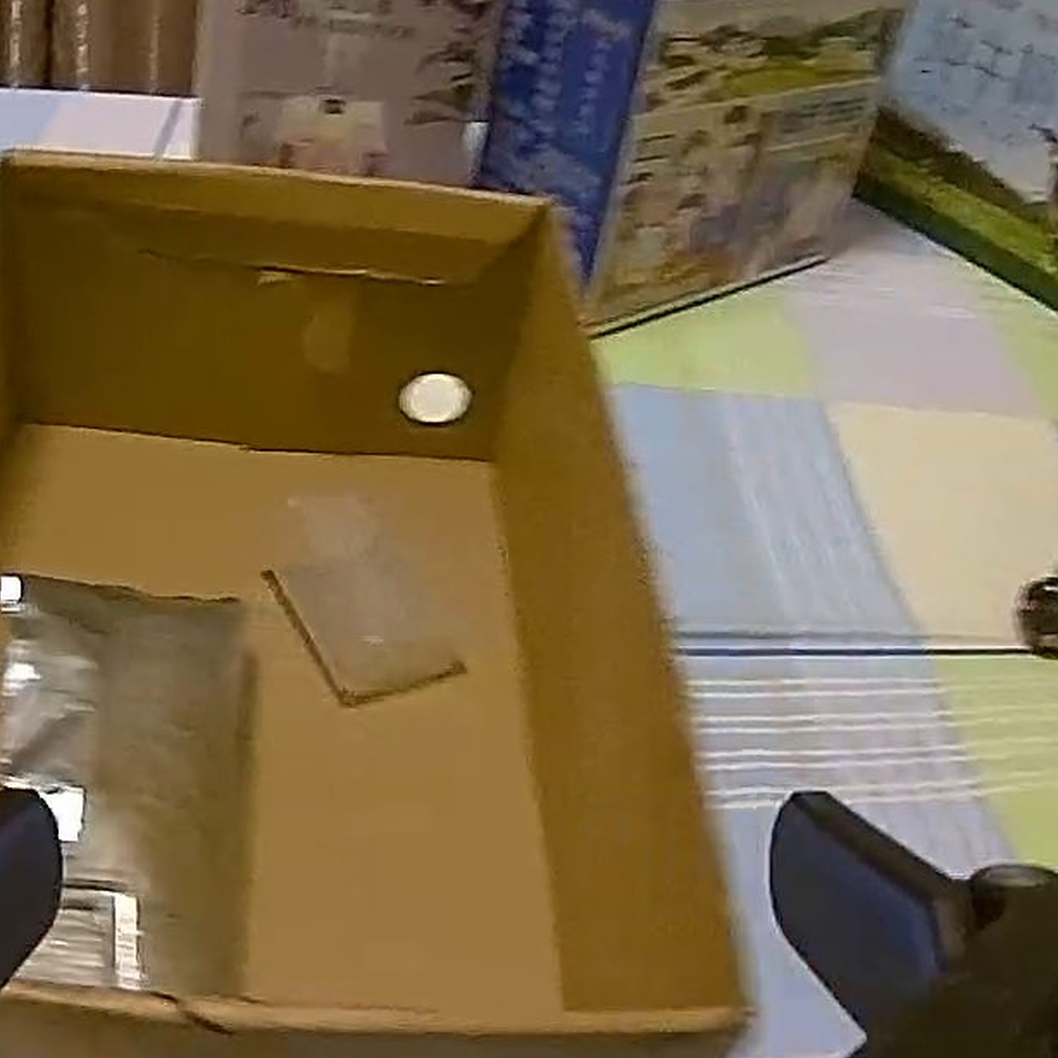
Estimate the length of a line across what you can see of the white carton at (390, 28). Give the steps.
Real span: about 13.8 cm
Endpoints: (199, 10), (494, 39)
Apparent span = sqrt((494 - 199)^2 + (39 - 10)^2) = 296 px
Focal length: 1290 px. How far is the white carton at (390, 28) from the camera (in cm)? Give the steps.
Distance from the camera = focal length * real span / apparent span = 1290 * 13.8 / 296 = 60.1 cm
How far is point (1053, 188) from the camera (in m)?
0.726
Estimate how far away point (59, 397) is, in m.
0.525
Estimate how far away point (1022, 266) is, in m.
0.764
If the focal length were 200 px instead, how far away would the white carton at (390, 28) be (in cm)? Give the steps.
Distance from the camera = focal length * real span / apparent span = 200 * 13.8 / 296 = 9.3 cm
